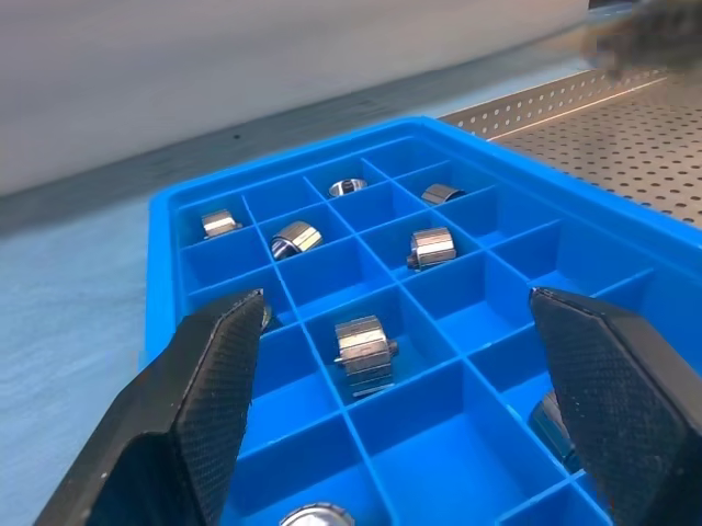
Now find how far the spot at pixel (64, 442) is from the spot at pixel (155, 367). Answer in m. Around 0.211 m.
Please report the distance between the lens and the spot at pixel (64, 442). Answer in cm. About 22.6 cm.
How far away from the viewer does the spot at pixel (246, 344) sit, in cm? Close to 8.9 cm.
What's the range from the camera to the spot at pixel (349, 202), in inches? That's 12.4 in.
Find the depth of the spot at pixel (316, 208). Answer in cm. 30.5 cm from the camera.
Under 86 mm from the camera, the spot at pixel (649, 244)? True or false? false
